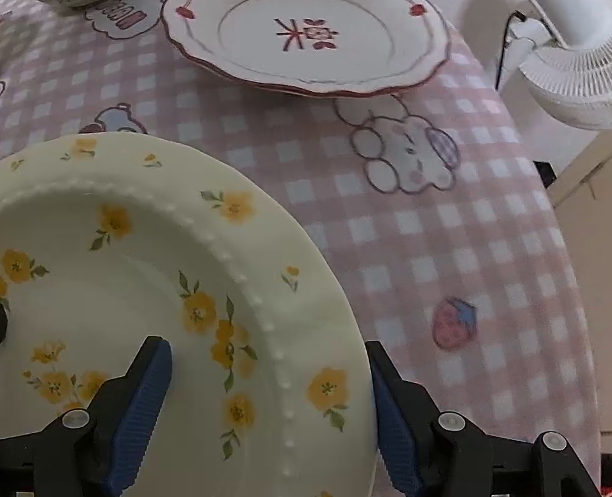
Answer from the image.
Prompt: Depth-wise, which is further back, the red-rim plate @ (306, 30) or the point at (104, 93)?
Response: The red-rim plate @ (306, 30) is further.

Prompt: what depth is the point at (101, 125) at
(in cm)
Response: 18.0 centimeters from the camera.

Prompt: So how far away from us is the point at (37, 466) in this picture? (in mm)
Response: I'd estimate 50 millimeters.

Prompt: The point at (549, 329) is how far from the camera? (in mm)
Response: Roughly 161 millimeters from the viewpoint.

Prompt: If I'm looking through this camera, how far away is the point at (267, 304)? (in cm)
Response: Depth: 10.3 centimeters.

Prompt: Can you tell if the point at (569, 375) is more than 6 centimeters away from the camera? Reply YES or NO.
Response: YES

